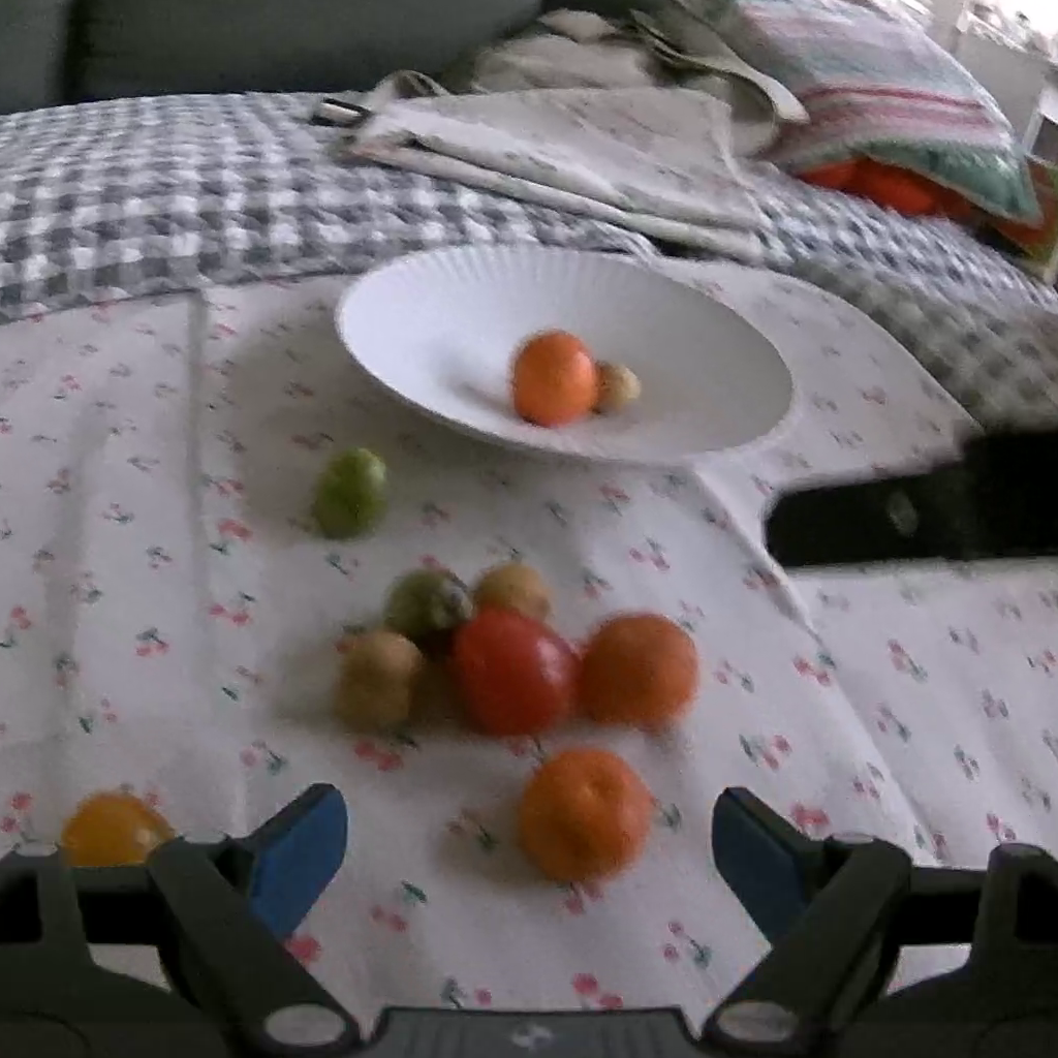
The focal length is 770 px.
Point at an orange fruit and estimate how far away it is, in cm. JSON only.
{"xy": [583, 811], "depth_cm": 18.9}
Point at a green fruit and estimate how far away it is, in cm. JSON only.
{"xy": [347, 508], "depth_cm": 26.9}
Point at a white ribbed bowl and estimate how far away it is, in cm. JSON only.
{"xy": [439, 321], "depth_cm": 36.6}
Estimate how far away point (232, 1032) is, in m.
0.06
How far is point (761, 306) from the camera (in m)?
0.47
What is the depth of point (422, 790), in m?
0.21
